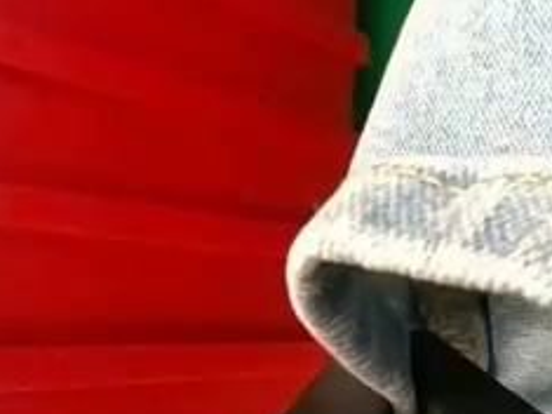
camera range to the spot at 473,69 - 113 millimeters
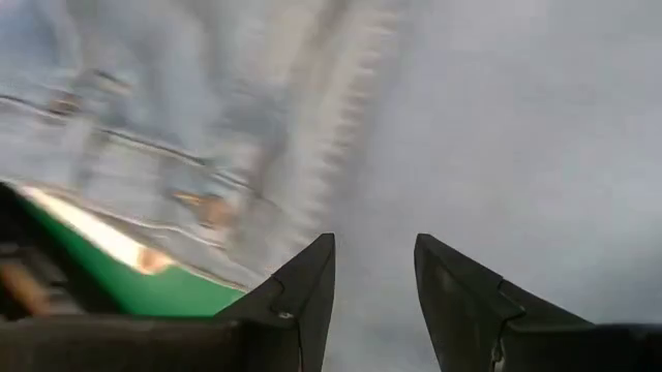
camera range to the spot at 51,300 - 216 millimeters
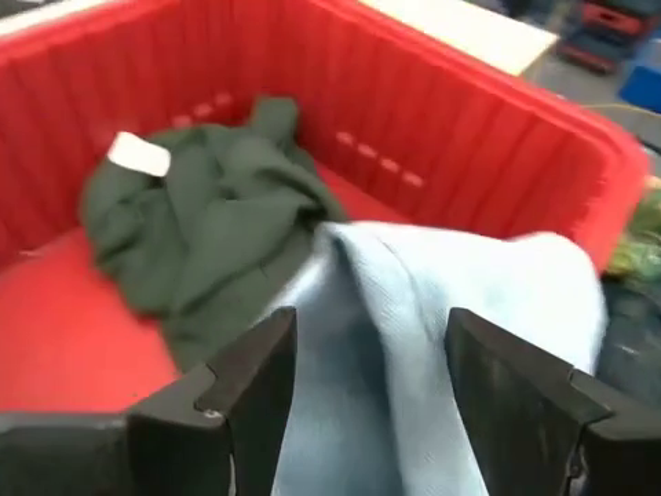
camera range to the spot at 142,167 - 432 millimeters
